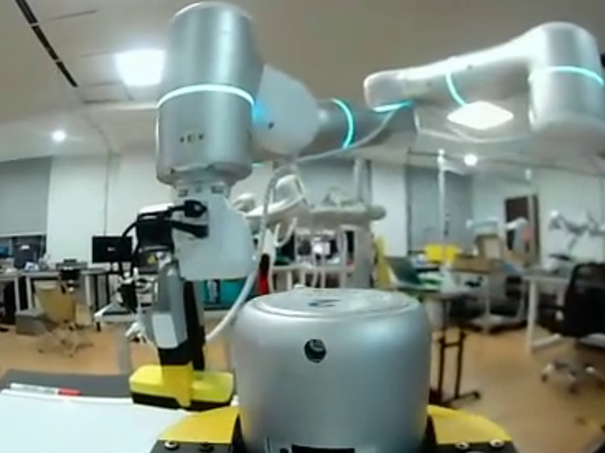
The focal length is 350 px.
| shallower of the eraser at (180, 381) and the probe at (337, 414) | The probe. |
| the spot at (248, 149) compared to the spot at (142, 18), nearer | The spot at (248, 149). |
| farther target (the spot at (431, 226), the spot at (551, 4)) | The spot at (431, 226). |
| depth margin the spot at (98, 185) over the spot at (297, 114) | 401 centimetres. |
| distance from camera to the spot at (450, 175) | 460 centimetres. |
| Euclidean distance the probe at (337, 414) to the eraser at (180, 381) | 29 centimetres. |
| estimated 3D distance, the spot at (431, 226) to the spot at (98, 185) | 476 centimetres. |
